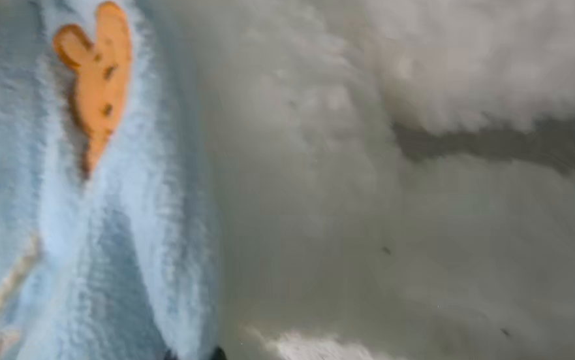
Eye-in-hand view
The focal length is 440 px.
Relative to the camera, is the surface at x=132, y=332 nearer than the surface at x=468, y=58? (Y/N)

Y

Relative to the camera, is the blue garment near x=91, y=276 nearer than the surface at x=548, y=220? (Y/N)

Y

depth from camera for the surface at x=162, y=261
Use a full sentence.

Along the camera's viewing axis, the surface at x=162, y=261 is 8.7 cm out.

